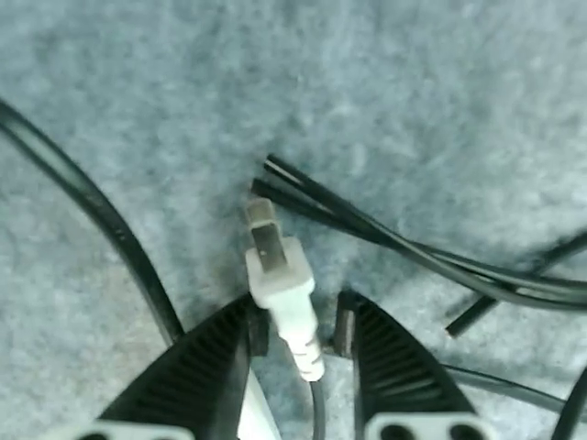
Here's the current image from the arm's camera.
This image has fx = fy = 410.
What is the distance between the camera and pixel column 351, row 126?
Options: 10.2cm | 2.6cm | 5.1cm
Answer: 10.2cm
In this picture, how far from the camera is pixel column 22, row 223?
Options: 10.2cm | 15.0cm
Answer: 10.2cm
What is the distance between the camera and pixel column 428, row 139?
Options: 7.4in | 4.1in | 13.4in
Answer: 4.1in
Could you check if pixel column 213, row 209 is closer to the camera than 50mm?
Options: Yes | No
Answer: No
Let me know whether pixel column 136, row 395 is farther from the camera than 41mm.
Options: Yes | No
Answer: Yes
